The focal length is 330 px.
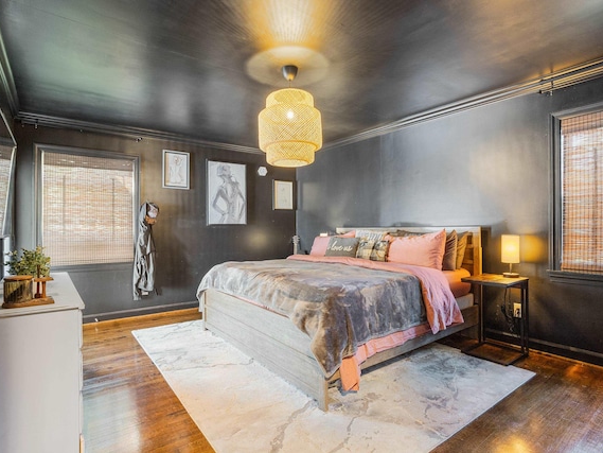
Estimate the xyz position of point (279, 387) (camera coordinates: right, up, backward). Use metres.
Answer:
(-0.17, -1.23, -2.56)

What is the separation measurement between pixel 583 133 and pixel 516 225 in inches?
38.5

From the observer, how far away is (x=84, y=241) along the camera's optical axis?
4.25 metres

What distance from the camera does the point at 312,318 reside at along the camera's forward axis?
91.7 inches

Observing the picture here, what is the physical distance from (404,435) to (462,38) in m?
2.71

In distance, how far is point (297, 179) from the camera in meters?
6.32

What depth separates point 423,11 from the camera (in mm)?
2159

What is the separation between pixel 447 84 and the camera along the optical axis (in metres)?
3.33

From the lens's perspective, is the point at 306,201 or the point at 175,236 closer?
the point at 175,236

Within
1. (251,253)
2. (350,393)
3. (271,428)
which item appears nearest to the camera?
(271,428)

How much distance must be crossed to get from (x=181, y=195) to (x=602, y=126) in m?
4.90

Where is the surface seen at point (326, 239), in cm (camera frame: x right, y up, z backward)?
(36, -18, -479)

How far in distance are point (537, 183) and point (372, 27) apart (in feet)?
7.48

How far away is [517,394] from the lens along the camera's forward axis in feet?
8.19

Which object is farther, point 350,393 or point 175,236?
point 175,236

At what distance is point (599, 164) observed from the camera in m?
2.99

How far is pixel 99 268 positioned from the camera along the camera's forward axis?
4.34 metres

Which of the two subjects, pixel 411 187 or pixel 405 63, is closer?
pixel 405 63

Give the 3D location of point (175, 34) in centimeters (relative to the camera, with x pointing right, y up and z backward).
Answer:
(-90, 137, -236)

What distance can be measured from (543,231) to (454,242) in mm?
782

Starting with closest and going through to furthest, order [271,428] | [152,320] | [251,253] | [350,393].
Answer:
[271,428]
[350,393]
[152,320]
[251,253]

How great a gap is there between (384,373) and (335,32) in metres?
2.68

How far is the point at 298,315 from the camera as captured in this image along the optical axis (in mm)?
2416
